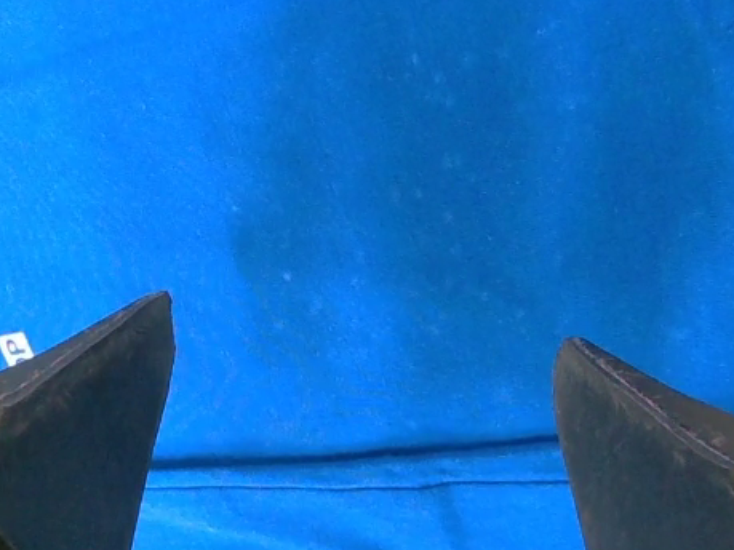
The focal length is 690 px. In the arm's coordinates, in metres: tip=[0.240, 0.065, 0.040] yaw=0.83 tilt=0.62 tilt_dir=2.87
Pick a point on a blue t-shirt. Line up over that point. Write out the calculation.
Blue t-shirt: pixel (446, 122)
Where the gripper would land: (400, 289)
Gap right in the image ≈ 0.011 m
Gap up in the image ≈ 0.044 m
Image right, in the arm's axes = (cos(yaw), sin(yaw)) = (cos(0.83), sin(0.83)) = (0.675, 0.738)
Image up, in the arm's axes = (-sin(yaw), cos(yaw)) = (-0.738, 0.675)
Move = gap right * image right + gap up * image up = 0.011 * (0.675, 0.738) + 0.044 * (-0.738, 0.675) = (-0.025, 0.038) m
New position = tip + move = (0.240, 0.065) + (-0.025, 0.038) = (0.215, 0.103) m
Length of the move = sqrt((-0.025)^2 + 0.038^2) = 0.045 m
Already lined up (within 0.02 m)? 0.045 >= 0.02, so no
